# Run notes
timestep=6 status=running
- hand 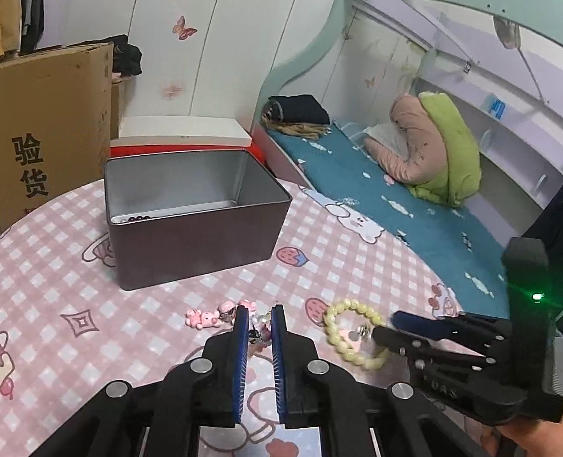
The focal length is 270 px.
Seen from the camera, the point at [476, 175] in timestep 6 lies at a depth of 1.3 m.
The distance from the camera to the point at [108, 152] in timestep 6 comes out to 0.9 m.
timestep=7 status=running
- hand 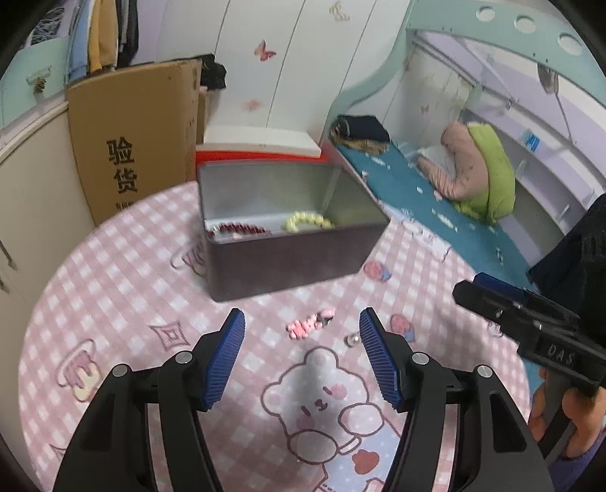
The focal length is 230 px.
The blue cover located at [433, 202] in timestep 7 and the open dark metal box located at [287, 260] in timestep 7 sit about 1.2 m from each other.
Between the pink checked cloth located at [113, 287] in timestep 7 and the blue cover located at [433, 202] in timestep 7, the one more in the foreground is the pink checked cloth.
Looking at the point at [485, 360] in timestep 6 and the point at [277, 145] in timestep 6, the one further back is the point at [277, 145] in timestep 6.
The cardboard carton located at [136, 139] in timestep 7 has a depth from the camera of 0.5 m.
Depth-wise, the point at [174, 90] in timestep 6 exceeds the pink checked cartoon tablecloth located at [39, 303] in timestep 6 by 1.1 m.
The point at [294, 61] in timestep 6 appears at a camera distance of 1.4 m.
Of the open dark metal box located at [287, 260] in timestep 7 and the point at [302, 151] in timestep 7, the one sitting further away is the point at [302, 151] in timestep 7.
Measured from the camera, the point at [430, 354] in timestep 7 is 0.2 m away.
